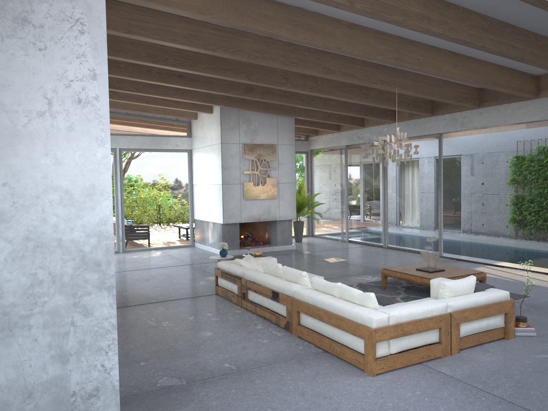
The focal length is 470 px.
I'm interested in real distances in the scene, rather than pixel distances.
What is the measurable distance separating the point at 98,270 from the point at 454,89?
842 cm

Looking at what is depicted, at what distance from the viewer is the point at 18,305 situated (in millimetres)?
2044

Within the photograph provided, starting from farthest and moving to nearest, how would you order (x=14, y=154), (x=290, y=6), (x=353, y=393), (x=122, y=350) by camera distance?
(x=290, y=6) > (x=122, y=350) > (x=353, y=393) > (x=14, y=154)

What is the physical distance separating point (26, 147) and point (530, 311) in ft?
20.4

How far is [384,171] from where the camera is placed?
1211cm

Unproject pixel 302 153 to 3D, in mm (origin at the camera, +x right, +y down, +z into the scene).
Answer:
(874, -1624, 14768)

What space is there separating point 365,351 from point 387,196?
323 inches

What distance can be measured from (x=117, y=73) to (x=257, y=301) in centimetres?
486

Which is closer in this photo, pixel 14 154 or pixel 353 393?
pixel 14 154

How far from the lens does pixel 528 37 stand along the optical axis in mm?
6304

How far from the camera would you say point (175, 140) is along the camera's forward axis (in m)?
12.8

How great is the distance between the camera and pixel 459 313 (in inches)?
184

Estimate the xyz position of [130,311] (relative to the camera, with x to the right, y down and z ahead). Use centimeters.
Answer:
(-198, 145, 652)

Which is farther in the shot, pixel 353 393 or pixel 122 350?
pixel 122 350

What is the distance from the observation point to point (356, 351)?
442cm

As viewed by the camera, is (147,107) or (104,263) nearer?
(104,263)

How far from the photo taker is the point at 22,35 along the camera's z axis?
6.62 feet

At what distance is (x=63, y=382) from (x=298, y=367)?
2661 mm

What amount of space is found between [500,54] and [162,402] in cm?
575

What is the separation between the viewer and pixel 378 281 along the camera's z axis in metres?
8.06

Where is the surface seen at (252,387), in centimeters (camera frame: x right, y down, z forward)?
(-18, 154, 402)

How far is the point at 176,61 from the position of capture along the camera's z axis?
25.0 feet

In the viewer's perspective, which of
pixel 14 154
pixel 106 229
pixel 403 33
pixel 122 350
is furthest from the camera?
pixel 403 33
